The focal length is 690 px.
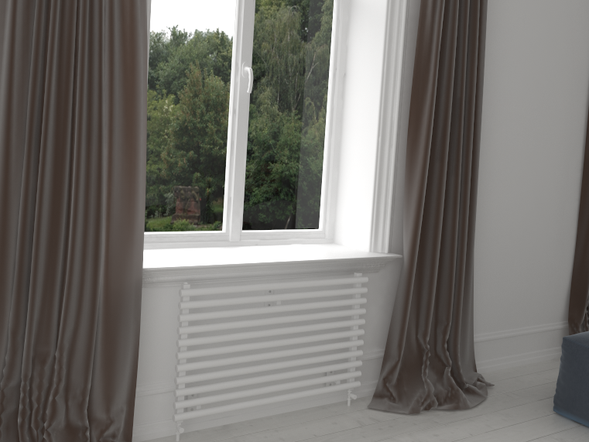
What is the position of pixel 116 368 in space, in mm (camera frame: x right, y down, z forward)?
(-610, 507, 2406)

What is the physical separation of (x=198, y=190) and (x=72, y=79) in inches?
36.6

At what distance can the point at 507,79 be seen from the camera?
354 centimetres

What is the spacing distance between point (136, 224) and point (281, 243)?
3.31 ft

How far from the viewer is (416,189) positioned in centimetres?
310

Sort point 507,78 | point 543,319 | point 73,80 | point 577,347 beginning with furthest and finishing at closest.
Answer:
point 543,319 > point 507,78 > point 577,347 > point 73,80

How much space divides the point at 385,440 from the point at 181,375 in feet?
2.81

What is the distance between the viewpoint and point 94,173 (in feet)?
7.57

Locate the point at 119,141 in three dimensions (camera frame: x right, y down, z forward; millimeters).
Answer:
(-592, -271, 2347)

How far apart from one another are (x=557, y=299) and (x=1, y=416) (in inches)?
120

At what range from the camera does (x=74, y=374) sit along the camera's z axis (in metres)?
2.38

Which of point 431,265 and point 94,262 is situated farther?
point 431,265

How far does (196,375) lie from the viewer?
265 cm

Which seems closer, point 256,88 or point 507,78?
point 256,88

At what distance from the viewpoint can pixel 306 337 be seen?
2.91m

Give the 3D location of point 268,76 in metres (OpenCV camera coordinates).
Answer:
(-0.12, -0.67, 3.18)

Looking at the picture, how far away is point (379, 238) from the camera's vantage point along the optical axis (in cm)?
322

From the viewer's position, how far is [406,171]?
3138 millimetres

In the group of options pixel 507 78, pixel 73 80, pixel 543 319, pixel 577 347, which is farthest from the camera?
pixel 543 319

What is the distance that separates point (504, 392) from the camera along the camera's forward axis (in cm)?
339

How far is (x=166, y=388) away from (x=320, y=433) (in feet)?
2.13

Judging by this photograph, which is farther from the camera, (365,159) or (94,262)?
(365,159)

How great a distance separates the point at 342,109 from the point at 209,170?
76 centimetres
